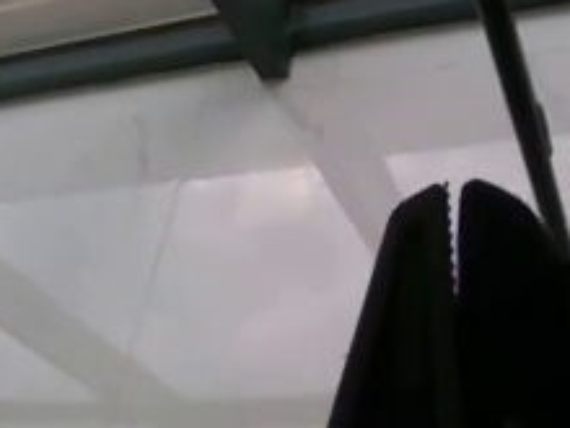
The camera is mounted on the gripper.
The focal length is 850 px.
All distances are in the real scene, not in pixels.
Between the point at column 180, row 154 and the point at column 369, row 133, the distance is 0.40 m.
The 3D distance between the point at column 71, row 47 and the point at column 524, row 19 comes to 1.00 m.
The camera sees the point at column 524, row 19 at a depth of 1.56 m.
Checking the point at column 104, row 380 against the point at column 180, row 154, the one with less depth is the point at column 104, row 380.
Relative to the camera, the point at column 250, row 182 sits at a depth of 1.60 m.
Given the point at column 369, row 133 and the point at column 71, row 47, the farther one from the lens is the point at column 71, row 47.
